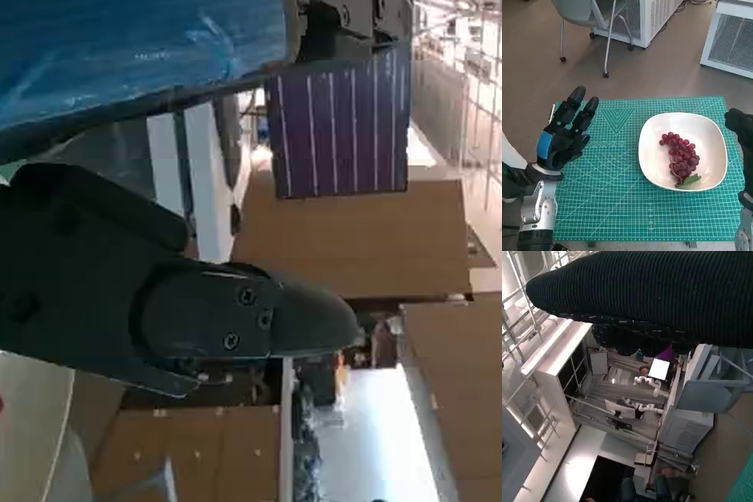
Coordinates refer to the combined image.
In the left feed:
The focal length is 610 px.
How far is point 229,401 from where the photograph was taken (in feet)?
6.641

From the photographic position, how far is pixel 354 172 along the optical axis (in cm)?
147.2

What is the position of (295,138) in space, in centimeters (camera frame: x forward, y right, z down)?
(147.8, 11.2, -27.8)

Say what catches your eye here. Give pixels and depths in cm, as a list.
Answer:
- plate (24, 481): 41.9 cm

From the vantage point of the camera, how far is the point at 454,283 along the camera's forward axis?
2449 millimetres

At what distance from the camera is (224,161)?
143.9 centimetres

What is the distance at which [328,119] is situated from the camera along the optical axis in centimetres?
144.0

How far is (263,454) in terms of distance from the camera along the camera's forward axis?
178.2cm

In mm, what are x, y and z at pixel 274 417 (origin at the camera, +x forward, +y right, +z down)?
(1907, 75, 513)

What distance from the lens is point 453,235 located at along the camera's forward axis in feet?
8.365

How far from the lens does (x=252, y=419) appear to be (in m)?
1.900
